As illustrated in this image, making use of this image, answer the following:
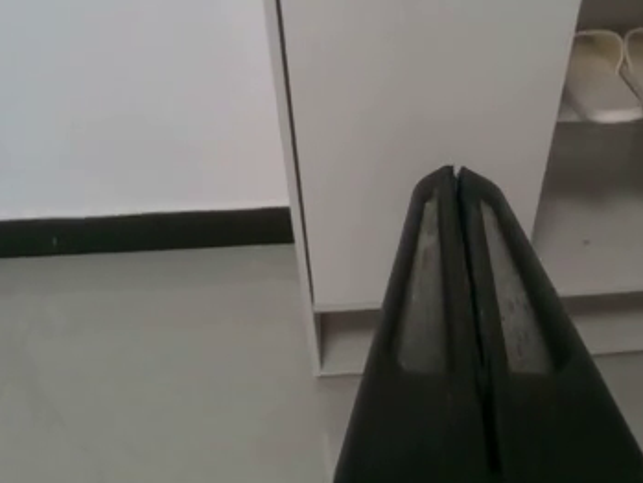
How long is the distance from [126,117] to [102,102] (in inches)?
1.46

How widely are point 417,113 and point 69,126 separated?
570 millimetres

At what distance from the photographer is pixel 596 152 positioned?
3.064ft

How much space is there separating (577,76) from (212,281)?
0.652m

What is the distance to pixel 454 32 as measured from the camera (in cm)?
53.9

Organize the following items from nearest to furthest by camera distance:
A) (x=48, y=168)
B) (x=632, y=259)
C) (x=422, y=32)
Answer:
(x=422, y=32) → (x=632, y=259) → (x=48, y=168)

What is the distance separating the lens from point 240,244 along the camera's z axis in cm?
107.3

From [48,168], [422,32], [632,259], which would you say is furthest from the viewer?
[48,168]

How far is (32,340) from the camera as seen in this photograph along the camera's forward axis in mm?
983

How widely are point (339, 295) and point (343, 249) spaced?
3.18 inches

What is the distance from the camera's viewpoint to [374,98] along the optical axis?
589 millimetres

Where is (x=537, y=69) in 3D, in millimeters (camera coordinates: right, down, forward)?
(213, -171, 562)

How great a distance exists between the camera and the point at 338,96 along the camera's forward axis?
1.920ft

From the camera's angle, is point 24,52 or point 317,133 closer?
point 317,133

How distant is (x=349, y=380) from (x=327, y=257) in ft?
0.826

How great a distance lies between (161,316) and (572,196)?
0.672 meters

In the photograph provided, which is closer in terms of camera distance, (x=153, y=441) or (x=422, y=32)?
(x=422, y=32)

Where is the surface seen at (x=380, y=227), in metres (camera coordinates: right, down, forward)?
(0.072, -0.017, 0.712)

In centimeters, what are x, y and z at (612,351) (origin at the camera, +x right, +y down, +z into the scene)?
(43.5, 16.5, 85.1)

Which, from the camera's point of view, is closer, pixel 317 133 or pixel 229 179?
pixel 317 133

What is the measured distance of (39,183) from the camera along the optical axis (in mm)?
1004

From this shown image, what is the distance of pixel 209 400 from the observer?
0.900 metres

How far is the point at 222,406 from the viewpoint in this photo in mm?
893
